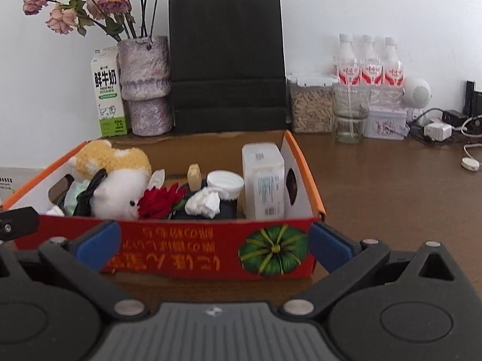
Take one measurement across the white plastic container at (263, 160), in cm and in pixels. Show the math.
Real size ≈ 4.0 cm
Opposite edges: (244, 182), (284, 180)
Size in pixels = sqrt((284 - 244)^2 + (182 - 180)^2) = 40 px
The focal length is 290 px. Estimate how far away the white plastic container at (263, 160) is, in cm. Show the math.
Distance from the camera = focal length * real size / size in pixels = 290 * 4.0 / 40 = 29.0 cm
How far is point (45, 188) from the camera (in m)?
0.33
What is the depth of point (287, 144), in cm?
38.8
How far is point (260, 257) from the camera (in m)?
0.23
